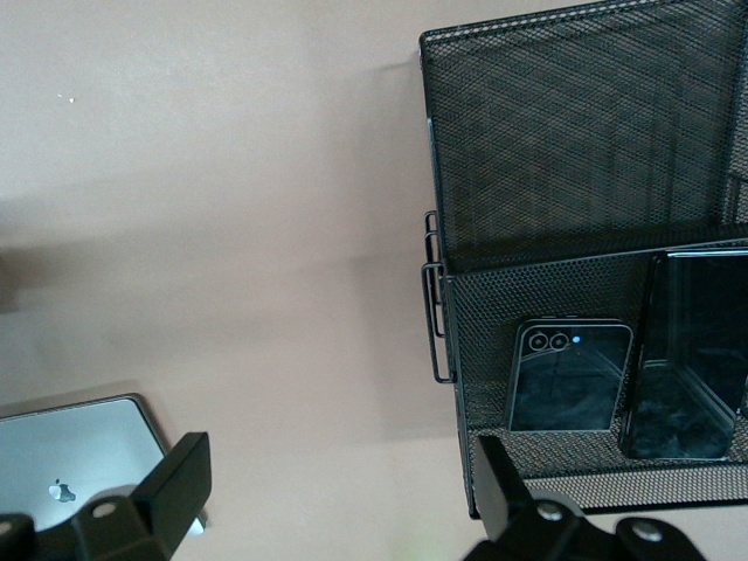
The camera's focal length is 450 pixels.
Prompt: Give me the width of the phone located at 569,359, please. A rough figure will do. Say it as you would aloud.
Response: seventy-three millimetres

